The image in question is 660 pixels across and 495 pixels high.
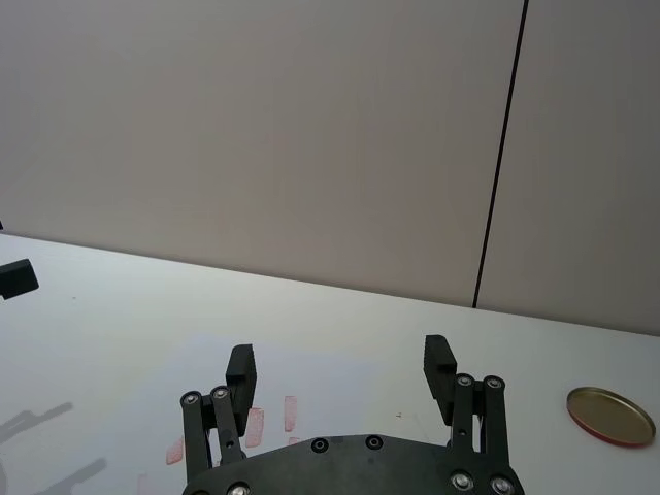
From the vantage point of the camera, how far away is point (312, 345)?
1.470 feet

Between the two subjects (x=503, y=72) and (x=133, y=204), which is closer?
(x=503, y=72)

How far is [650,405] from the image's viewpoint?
1.221ft

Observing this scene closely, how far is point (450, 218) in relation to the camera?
495mm

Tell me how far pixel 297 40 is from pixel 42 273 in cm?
47.9

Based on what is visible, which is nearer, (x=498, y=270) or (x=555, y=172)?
(x=555, y=172)

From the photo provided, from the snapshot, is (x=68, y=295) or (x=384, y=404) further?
(x=68, y=295)

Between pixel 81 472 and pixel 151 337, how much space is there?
0.167 meters

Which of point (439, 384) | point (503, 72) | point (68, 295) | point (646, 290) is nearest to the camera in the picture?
point (439, 384)

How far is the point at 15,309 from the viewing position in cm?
49.5

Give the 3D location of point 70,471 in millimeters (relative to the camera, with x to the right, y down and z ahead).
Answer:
(-192, 168, 302)

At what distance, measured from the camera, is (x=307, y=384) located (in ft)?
1.297

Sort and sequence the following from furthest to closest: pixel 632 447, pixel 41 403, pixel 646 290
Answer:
pixel 646 290
pixel 41 403
pixel 632 447

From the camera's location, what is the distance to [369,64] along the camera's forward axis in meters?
0.456

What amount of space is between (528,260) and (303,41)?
1.213ft

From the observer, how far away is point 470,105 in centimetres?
44.3

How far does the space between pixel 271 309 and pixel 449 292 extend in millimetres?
231

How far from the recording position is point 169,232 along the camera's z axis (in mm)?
622

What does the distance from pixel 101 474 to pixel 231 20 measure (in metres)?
0.479

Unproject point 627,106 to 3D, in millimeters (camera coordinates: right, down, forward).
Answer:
(301, -141, 403)

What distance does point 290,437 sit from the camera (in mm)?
339

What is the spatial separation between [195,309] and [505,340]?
0.371m

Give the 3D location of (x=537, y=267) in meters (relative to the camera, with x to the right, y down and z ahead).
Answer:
(0.253, 0.024, 0.486)
